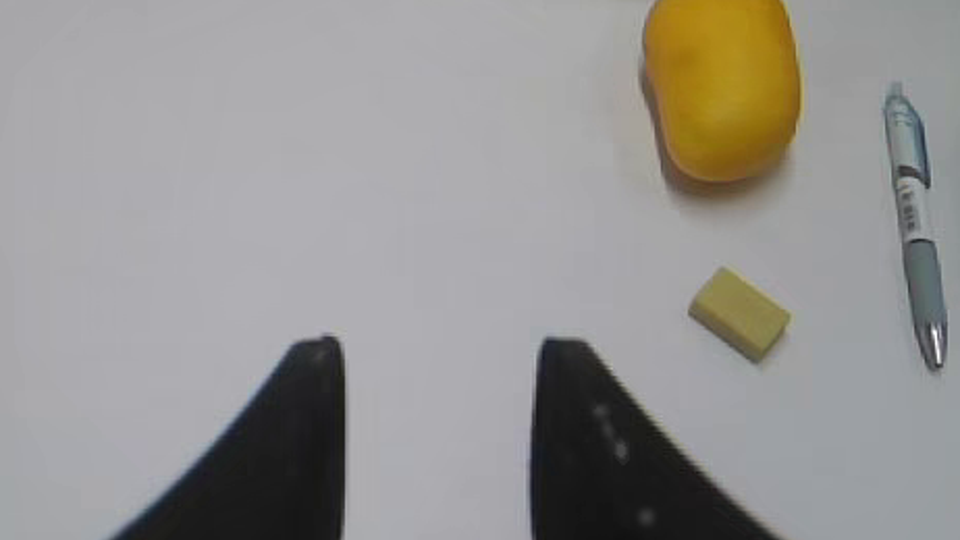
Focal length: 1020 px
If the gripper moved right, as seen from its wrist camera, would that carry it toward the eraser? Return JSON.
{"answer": "yes"}
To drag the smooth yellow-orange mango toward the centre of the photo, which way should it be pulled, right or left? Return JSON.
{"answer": "left"}
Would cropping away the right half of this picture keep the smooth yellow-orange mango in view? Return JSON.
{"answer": "no"}
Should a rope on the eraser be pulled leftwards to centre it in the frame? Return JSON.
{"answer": "yes"}
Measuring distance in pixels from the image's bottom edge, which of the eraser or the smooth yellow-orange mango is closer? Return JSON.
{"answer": "the eraser"}
